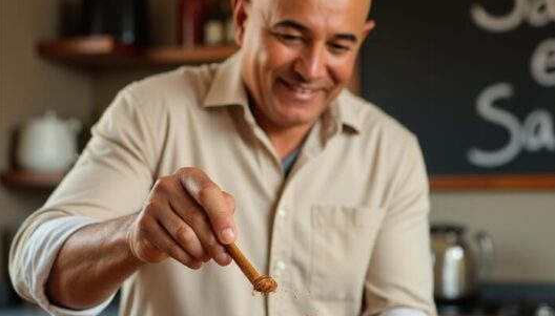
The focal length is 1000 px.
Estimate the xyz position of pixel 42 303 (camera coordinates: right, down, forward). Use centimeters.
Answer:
(-36, 23, 156)

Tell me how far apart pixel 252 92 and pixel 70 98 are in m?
2.20

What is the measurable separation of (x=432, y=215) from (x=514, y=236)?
12.2 inches

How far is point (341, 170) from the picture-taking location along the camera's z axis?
1888mm

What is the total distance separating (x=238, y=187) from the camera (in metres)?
1.85

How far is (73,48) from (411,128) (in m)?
1.24

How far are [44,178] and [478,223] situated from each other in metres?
1.52

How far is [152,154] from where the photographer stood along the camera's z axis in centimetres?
185

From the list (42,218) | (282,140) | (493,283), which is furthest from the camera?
(493,283)

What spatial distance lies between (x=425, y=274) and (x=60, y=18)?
2401mm

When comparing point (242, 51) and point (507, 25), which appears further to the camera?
point (507, 25)

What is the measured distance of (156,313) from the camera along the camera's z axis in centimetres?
179

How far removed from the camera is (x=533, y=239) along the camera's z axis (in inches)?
137

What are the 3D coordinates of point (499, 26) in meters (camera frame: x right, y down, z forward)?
(0.79, -0.46, 3.53)

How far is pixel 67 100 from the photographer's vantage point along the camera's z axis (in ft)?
12.7

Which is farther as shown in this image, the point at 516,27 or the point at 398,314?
the point at 516,27

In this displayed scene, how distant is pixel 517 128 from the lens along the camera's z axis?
3.49 meters

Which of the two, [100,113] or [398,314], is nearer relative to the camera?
[398,314]

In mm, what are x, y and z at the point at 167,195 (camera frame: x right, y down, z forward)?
(-132, 46, 1212)

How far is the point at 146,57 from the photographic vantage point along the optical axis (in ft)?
12.3

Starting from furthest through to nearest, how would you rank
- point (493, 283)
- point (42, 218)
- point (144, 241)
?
point (493, 283) > point (42, 218) > point (144, 241)

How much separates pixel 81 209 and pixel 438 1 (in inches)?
88.7

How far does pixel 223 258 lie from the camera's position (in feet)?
3.93
